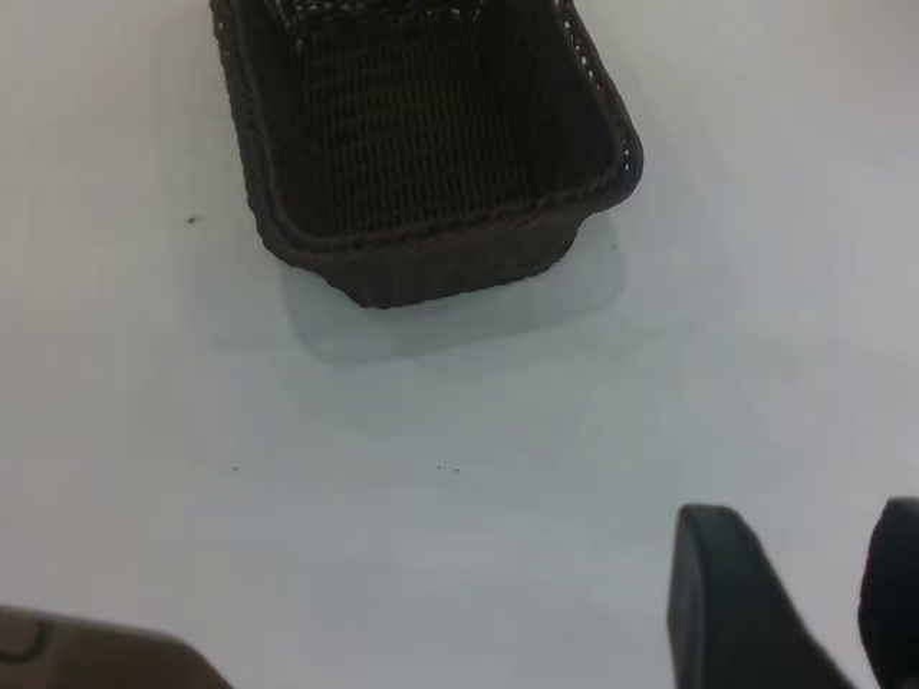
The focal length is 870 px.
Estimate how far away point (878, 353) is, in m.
0.50
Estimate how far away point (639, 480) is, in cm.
46.3
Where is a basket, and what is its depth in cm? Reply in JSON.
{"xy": [432, 144], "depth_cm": 57.5}
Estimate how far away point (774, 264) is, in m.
0.54
